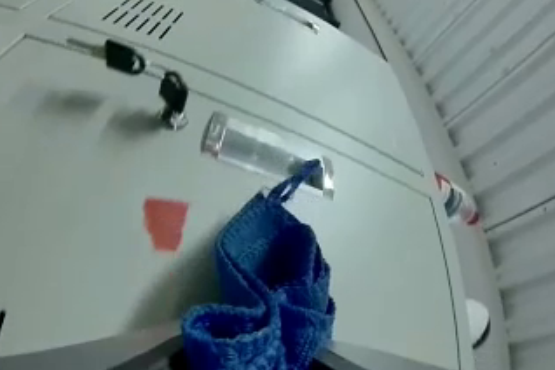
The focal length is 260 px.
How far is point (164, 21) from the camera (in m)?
0.216
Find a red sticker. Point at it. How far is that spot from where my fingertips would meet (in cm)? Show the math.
Where the fingertips would meet: pixel (248, 318), depth ≈ 10.7 cm
Red sticker: pixel (166, 222), depth ≈ 13.5 cm
Ahead = object depth − fingertip depth = 13.5 − 10.7 = 2.8 cm
Right of the fingertips ≈ -4.5 cm
Down from the fingertips ≈ -3.8 cm
Total distance = √(ahead² + right² + down²) = √(2.8² + (-4.5)² + (-3.8)²) = 6.5 cm
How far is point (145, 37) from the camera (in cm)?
19.5
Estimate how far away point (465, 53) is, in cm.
131.4
